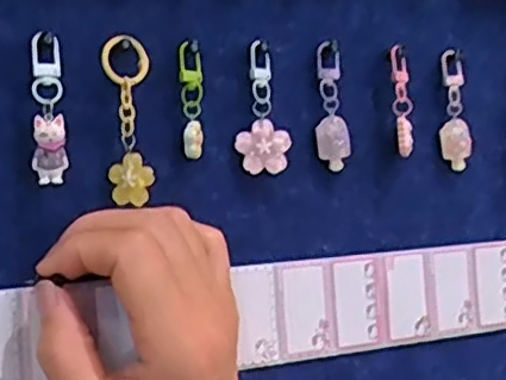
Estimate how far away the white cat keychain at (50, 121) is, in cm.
32.9
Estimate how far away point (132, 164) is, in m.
0.339
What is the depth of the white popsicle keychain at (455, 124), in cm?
42.8
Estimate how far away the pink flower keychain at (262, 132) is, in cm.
38.0
